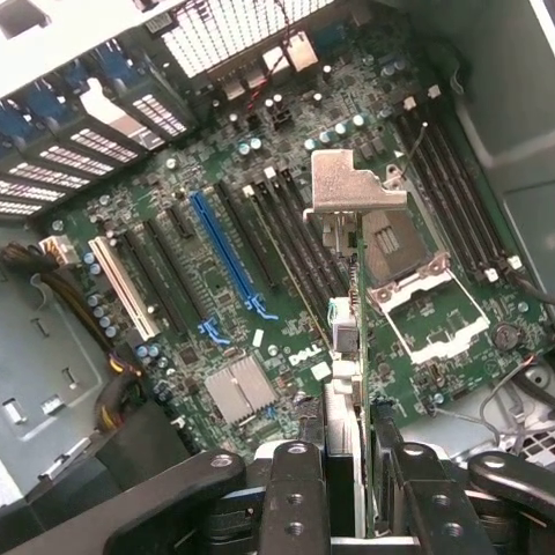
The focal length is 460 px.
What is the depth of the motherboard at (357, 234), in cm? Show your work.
Actual size: about 30.5 cm
Edge pixels: (140, 361), (478, 165)
Size in the image = sqrt((478 - 140)^2 + (361 - 165)^2) = 391 px
Distance = focal length * actual size / size in the image = 460 * 30.5 / 391 = 35.9 cm
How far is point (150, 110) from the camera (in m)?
0.273
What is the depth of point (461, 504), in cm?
8.8
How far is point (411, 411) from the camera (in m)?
0.373
